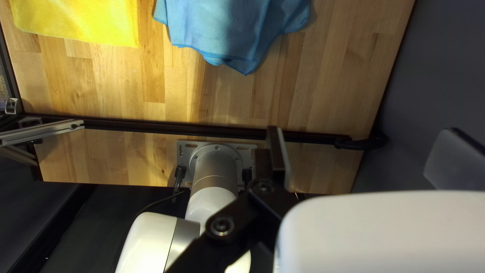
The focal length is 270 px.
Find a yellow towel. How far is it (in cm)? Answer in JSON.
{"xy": [93, 21], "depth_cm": 48.9}
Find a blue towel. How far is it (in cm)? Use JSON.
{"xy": [229, 29], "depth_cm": 49.2}
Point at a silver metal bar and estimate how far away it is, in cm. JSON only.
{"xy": [14, 136], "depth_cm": 47.3}
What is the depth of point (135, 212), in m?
0.968
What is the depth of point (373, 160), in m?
0.619
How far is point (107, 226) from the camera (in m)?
0.898
